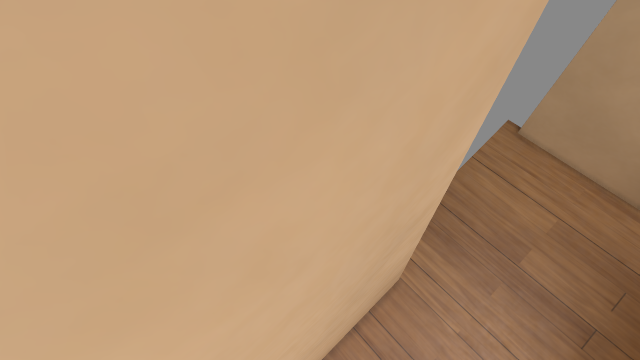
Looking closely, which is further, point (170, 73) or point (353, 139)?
point (353, 139)

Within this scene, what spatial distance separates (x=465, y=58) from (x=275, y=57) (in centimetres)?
15.6

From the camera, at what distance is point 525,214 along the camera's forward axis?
1.924 metres

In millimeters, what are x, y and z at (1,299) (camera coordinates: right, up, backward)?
(-81, -30, -82)

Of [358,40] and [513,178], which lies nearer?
[358,40]

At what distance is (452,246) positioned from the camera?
191.7 centimetres

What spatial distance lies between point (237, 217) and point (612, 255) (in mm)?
2345

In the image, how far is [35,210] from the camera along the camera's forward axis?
0.238ft

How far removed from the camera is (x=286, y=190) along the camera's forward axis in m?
0.151

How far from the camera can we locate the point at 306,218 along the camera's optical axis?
7.60 inches

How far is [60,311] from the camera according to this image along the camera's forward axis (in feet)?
0.326

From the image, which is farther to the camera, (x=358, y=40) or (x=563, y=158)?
(x=563, y=158)

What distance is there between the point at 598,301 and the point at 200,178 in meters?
2.277

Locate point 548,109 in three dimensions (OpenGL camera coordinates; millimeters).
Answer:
(1295, 400, -1829)

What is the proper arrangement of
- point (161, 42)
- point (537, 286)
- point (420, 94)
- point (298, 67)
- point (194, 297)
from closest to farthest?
point (161, 42), point (298, 67), point (194, 297), point (420, 94), point (537, 286)

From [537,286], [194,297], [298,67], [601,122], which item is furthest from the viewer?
[537,286]

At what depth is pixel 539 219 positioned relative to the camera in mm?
1900

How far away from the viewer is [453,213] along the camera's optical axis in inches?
78.47

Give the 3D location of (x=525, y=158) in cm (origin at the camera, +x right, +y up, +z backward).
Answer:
(131.1, 13.7, -205.9)

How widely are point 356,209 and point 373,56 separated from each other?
0.149 metres

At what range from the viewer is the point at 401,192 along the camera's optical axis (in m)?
0.333

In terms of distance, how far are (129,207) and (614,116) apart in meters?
2.124

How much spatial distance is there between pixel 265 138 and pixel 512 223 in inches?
85.08
